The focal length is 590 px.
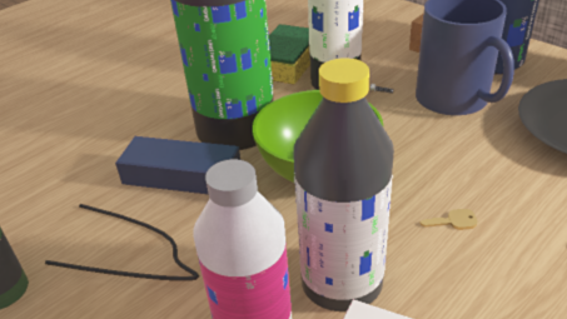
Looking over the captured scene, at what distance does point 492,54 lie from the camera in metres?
0.62

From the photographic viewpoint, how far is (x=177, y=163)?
56.6 cm

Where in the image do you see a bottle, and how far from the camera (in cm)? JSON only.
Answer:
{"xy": [243, 262], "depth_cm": 36.4}

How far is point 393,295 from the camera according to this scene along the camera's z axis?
1.507ft

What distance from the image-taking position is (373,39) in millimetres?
809

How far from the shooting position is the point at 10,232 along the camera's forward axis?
0.55 meters

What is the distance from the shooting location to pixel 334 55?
67.5 centimetres

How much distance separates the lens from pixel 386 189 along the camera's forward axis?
39.3 cm

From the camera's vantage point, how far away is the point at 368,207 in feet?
1.27
